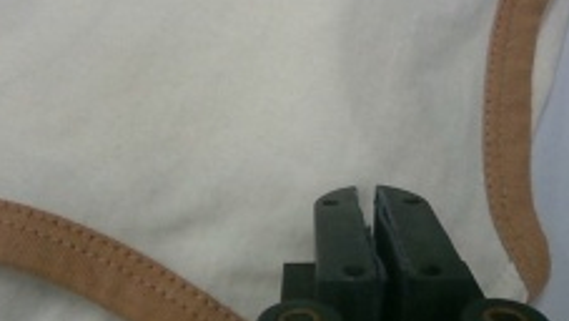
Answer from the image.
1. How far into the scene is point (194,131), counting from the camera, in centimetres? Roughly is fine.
12 centimetres
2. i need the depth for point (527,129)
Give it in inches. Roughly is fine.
5 inches
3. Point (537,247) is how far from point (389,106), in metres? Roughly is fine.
0.04 metres
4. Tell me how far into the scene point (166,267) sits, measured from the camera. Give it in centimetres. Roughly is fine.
11 centimetres
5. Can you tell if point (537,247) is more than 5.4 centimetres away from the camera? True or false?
True
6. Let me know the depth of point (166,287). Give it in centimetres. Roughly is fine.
10 centimetres
